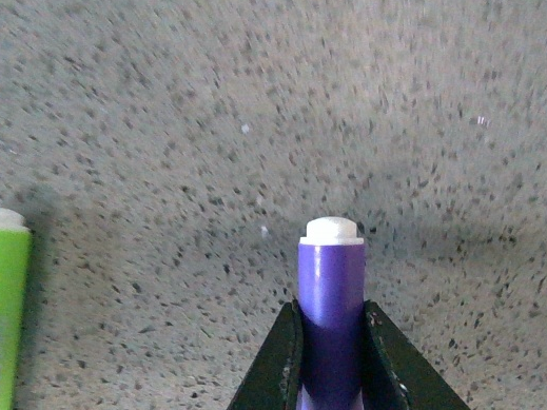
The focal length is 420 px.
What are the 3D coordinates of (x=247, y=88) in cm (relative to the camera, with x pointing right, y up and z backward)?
(-0.8, 3.4, -12.7)

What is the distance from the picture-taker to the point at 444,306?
114 millimetres

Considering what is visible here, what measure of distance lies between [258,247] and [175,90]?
0.175ft

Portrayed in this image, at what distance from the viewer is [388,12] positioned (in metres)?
0.126

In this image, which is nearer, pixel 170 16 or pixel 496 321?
pixel 496 321

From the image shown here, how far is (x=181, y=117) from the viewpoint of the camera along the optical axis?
12.8 cm

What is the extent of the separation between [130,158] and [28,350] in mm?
64

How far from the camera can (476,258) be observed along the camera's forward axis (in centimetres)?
11.5

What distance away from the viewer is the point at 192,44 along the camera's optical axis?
13.1 cm

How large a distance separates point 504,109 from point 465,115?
1.1cm

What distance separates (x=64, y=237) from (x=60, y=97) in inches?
1.70

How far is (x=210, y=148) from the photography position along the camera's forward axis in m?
0.126

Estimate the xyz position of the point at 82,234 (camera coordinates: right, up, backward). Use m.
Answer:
(-0.057, -0.009, -0.127)

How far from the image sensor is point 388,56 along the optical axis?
12.4 cm

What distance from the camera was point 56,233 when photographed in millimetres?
127

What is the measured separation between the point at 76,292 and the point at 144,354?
0.028 m

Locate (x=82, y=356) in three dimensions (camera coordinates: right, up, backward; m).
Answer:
(-0.056, -0.045, -0.122)

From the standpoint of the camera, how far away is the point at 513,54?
0.395ft

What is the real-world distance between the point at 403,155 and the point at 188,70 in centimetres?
6.9
